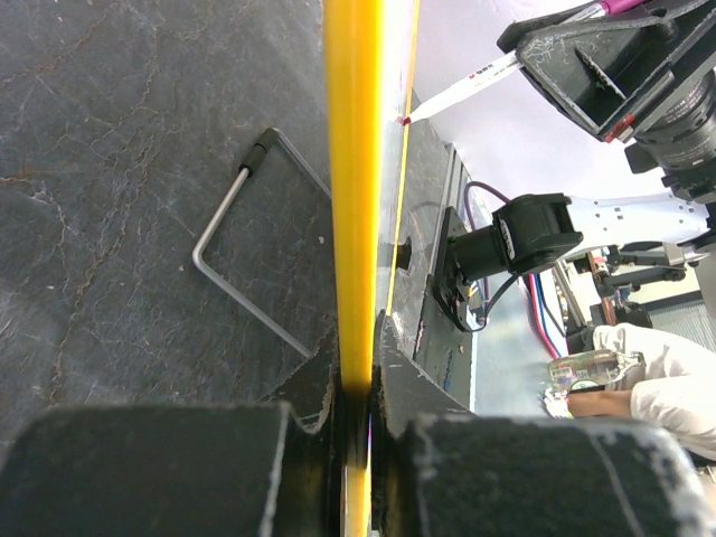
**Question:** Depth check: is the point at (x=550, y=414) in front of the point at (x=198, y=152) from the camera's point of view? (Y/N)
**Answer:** N

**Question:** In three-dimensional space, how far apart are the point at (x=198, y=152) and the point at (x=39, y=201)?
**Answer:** 10.0 cm

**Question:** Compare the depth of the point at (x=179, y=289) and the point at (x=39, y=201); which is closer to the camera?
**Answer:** the point at (x=39, y=201)

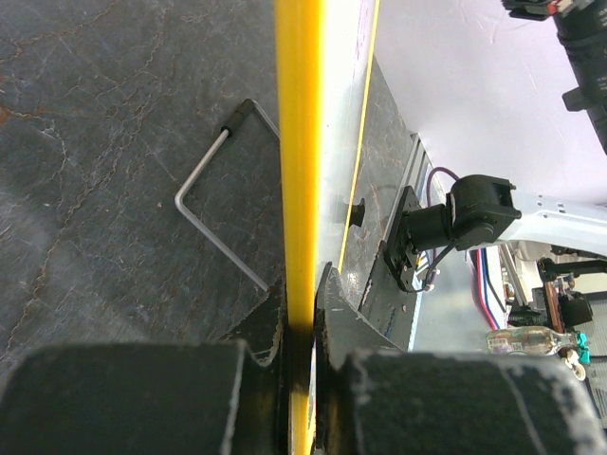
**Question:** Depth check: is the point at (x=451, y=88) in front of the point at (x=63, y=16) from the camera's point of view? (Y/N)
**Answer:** N

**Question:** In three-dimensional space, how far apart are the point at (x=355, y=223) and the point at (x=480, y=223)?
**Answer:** 20.6 cm

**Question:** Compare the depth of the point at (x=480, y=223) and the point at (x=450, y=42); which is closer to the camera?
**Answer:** the point at (x=480, y=223)

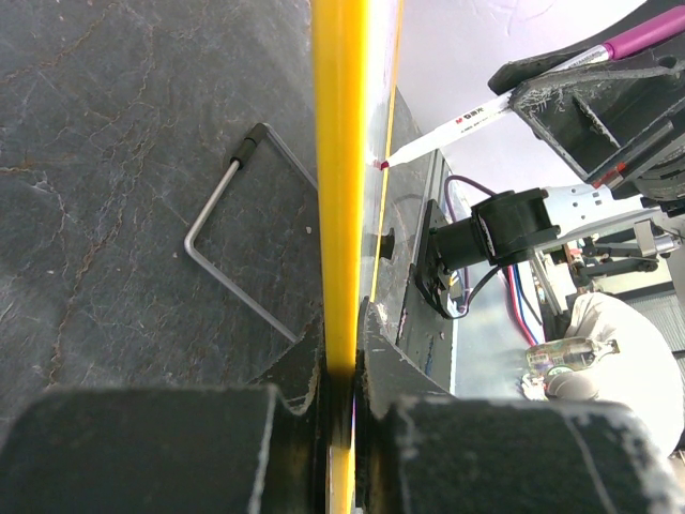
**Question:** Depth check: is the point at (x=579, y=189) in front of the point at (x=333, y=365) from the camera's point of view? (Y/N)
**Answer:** N

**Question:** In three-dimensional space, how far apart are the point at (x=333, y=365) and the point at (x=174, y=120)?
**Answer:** 22.7 cm

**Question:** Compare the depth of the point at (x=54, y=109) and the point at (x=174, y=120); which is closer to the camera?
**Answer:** the point at (x=54, y=109)

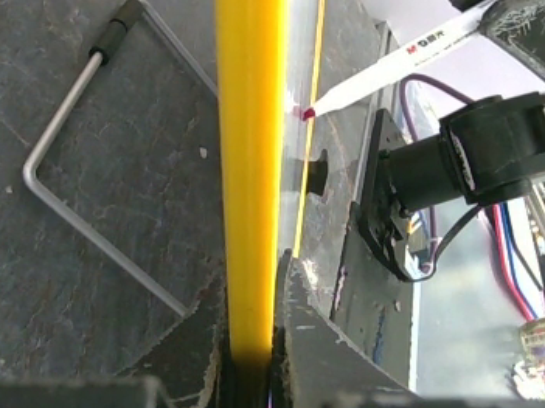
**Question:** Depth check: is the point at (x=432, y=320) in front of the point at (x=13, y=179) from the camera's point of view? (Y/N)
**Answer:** N

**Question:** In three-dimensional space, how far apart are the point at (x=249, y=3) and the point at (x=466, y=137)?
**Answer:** 48.3 cm

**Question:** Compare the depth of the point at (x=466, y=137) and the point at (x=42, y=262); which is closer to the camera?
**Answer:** the point at (x=42, y=262)

